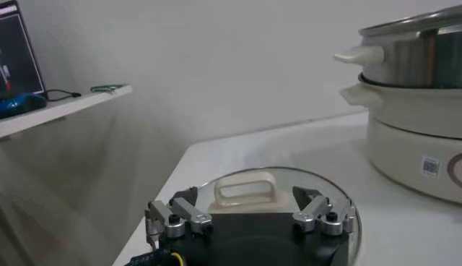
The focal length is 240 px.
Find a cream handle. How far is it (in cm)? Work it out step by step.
Location: (363, 56)
Opposite edges: (334, 56), (384, 56)
Size in pixels = 384 - 334 = 50 px
Physical size ≈ 6.7 cm
Depth = focal length × physical size / size in pixels = 240 × 6.7 / 50 = 32.2 cm
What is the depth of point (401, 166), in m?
0.32
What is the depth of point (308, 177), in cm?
41.2
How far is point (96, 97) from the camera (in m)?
0.46
